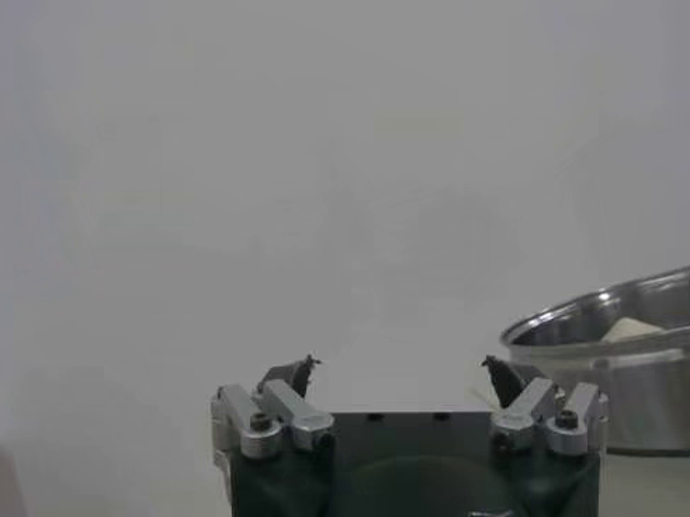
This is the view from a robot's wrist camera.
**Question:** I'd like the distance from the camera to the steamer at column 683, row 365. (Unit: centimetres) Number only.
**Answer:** 23.3

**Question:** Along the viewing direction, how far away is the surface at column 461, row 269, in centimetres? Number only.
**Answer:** 53.5

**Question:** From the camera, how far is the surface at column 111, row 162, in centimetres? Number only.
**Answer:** 58.7

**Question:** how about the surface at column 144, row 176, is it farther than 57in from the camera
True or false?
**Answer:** false

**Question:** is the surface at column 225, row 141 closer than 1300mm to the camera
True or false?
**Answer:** true

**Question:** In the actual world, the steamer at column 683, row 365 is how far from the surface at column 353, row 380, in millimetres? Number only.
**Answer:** 381

